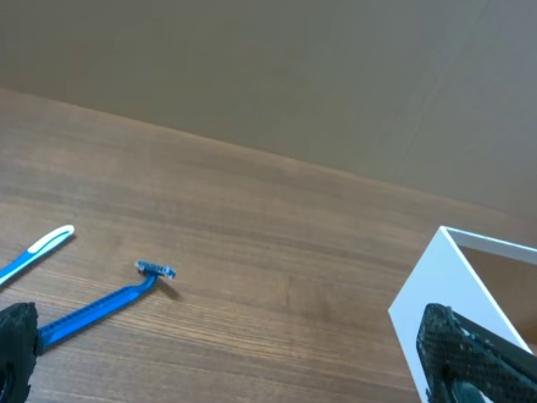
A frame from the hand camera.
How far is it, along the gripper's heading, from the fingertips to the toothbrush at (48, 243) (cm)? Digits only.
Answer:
21.1
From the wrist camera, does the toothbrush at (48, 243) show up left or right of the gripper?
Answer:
left
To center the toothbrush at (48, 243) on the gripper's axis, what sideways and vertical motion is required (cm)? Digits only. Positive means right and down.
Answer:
[-15.7, 12.3]
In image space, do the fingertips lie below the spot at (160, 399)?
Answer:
no
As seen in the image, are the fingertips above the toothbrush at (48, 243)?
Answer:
no
